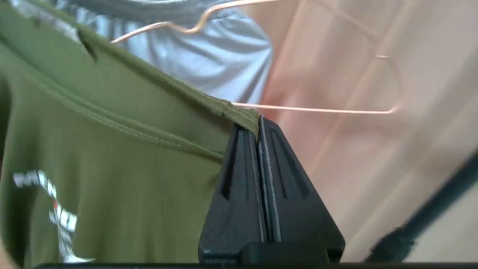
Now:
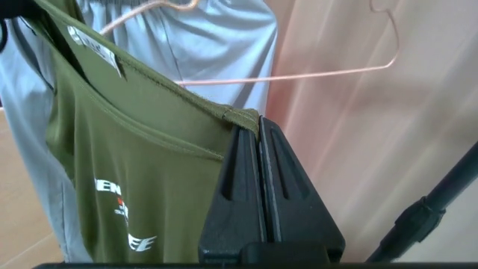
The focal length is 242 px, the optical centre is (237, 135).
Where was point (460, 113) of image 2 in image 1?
[436, 146]
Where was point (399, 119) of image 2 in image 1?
[381, 148]
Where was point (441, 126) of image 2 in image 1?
[419, 157]
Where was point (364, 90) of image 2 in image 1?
[351, 118]
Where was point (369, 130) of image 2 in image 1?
[353, 156]
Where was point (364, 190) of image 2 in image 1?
[346, 213]
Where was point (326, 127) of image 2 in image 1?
[312, 150]
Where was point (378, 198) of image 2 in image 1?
[359, 222]
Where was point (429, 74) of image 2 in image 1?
[410, 108]
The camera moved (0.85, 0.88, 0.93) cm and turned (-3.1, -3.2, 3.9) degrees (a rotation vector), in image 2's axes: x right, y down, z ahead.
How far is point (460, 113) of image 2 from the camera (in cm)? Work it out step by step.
In image 1: (436, 146)
Lens distortion: too large to triangulate
Depth ≈ 41.2 cm
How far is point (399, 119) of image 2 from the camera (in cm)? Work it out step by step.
In image 1: (381, 148)
Lens distortion: small
With the camera's turn undone = (381, 148) rotated by (3.1, 3.2, -3.9) degrees = (400, 124)
Parallax in y = 124 − 119 = 5 px, too small to triangulate
Depth ≈ 46.3 cm
